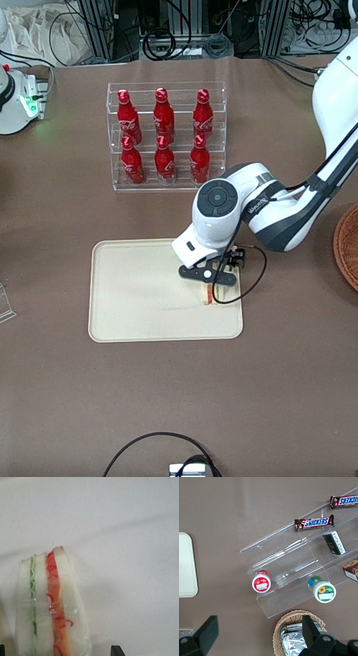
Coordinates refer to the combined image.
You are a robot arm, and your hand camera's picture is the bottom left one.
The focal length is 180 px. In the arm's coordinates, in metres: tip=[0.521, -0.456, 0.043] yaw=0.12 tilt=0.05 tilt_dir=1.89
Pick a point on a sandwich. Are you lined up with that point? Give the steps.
Sandwich: at (52, 630)
Going straight down, the gripper lands at: (59, 648)
Gap right in the picture ≈ -0.003 m
Gap up in the picture ≈ 0.024 m
Picture right, in the arm's axes = (cos(yaw), sin(yaw)) = (cos(0.12), sin(0.12)) = (0.993, 0.120)
Picture up, in the arm's axes = (-sin(yaw), cos(yaw)) = (-0.120, 0.993)
Move = gap right * picture right + gap up * picture up = -0.003 * (0.993, 0.120) + 0.024 * (-0.120, 0.993) = (-0.006, 0.023) m
Goal = tip + move = (0.521, -0.456) + (-0.006, 0.023) = (0.515, -0.433) m
Distance to move = sqrt((-0.006)^2 + 0.023^2) = 0.024 m
Lined up (within 0.02 m)? 0.024 >= 0.02, so no
